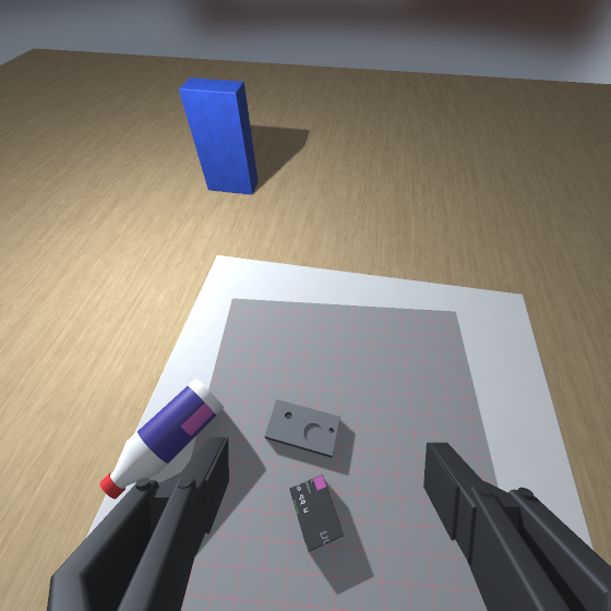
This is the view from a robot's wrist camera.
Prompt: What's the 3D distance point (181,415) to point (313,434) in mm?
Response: Approx. 189 mm.

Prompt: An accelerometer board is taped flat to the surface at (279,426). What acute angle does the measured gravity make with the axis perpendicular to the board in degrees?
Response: Approx. 0°.

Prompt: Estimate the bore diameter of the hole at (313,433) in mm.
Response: Approx. 28 mm.

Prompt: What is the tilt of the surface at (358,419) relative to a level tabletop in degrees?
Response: Approx. 0°.

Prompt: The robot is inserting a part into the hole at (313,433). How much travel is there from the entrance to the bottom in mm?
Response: Approx. 3 mm.

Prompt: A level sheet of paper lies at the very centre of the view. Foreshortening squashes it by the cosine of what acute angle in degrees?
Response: Approx. 35°.

